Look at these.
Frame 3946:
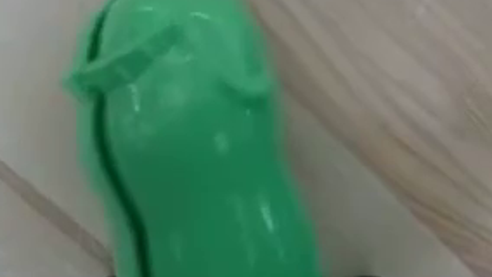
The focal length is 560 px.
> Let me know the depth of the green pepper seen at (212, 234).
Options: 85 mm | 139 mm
85 mm
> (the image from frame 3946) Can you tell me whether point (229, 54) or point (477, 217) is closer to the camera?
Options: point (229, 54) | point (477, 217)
point (229, 54)
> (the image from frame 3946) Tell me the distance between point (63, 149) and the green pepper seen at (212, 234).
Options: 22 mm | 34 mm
34 mm
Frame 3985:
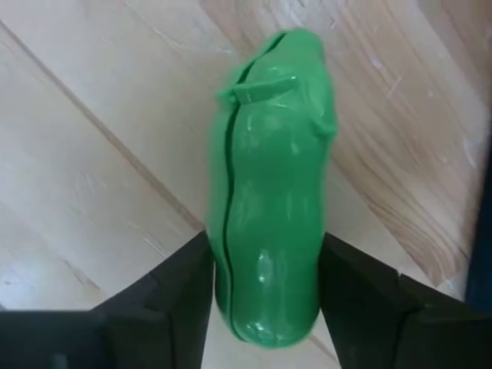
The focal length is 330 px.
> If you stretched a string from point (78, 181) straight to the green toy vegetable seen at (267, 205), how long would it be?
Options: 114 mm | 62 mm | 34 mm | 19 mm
62 mm
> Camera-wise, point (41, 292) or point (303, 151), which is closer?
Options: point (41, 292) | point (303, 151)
point (303, 151)
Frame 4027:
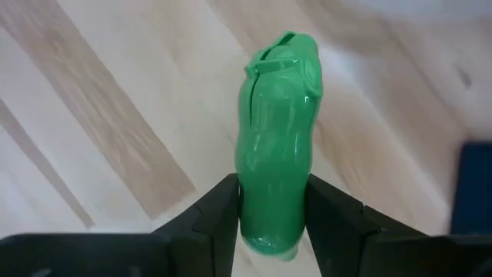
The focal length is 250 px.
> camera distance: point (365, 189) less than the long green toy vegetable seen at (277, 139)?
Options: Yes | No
No
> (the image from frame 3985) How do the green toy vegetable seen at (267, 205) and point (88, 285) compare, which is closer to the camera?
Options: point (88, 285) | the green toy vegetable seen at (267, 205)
the green toy vegetable seen at (267, 205)
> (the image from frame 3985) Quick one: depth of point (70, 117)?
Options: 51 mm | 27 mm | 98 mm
98 mm
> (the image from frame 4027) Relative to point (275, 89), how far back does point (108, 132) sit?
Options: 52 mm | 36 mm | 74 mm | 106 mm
106 mm
